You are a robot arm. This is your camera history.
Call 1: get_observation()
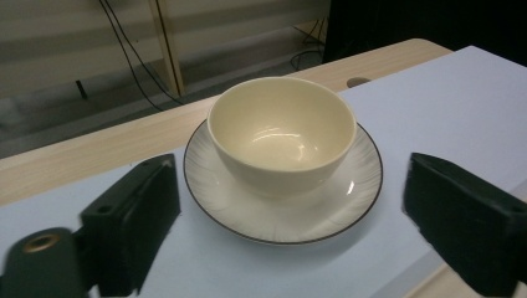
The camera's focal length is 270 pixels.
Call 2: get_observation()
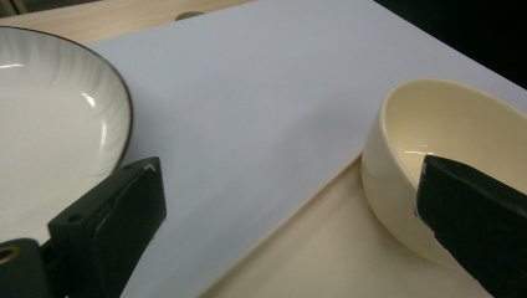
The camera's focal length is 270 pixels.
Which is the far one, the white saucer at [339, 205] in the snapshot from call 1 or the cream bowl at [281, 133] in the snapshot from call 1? The cream bowl.
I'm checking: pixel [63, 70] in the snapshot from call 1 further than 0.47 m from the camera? Yes.
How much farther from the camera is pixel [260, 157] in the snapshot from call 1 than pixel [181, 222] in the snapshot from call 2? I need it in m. 0.118 m.
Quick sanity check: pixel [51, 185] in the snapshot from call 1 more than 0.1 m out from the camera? Yes.
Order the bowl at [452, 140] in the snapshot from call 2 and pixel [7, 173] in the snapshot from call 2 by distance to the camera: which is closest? Pixel [7, 173] in the snapshot from call 2.
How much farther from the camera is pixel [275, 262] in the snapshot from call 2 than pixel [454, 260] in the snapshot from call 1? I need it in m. 0.079 m.
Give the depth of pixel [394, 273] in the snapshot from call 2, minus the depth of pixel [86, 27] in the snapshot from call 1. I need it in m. -0.894 m.
